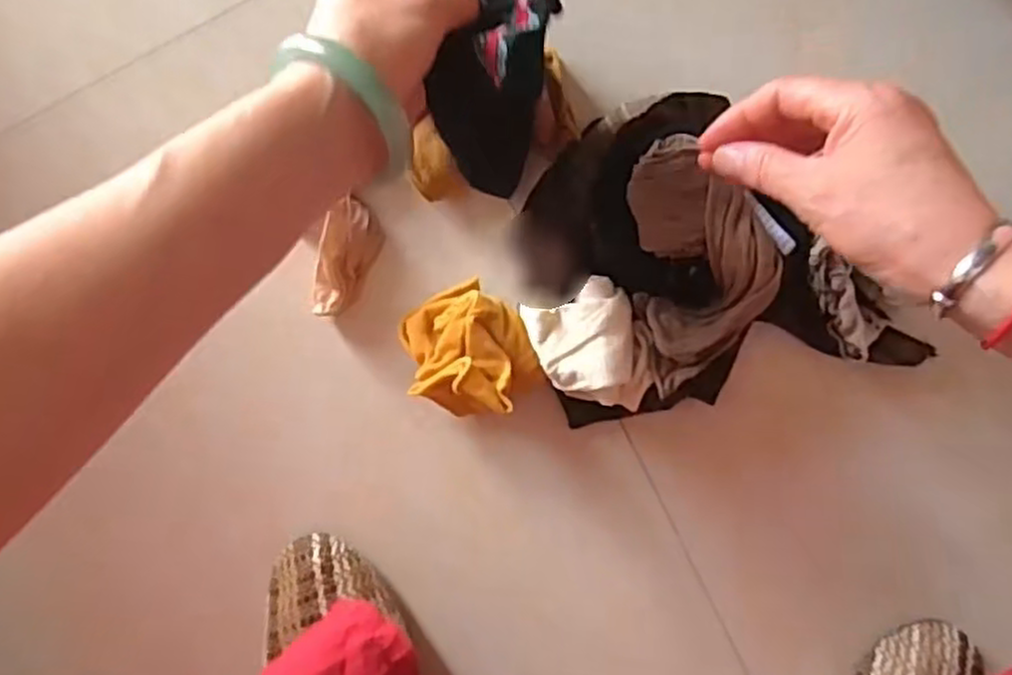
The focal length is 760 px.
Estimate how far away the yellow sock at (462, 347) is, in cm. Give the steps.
Edges: (403, 347), (532, 347)
Real size ≈ 7.5 cm
Apparent size = 532 − 403 = 129 px
Depth = focal length × real size / apparent size = 760 × 7.5 / 129 = 44.2 cm
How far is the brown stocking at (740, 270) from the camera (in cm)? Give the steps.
Edges: (672, 135), (675, 392)
Real size ≈ 14.1 cm
Apparent size = √((675 − 672)² + (392 − 135)²) = 257 px
Depth = focal length × real size / apparent size = 760 × 14.1 / 257 = 41.7 cm
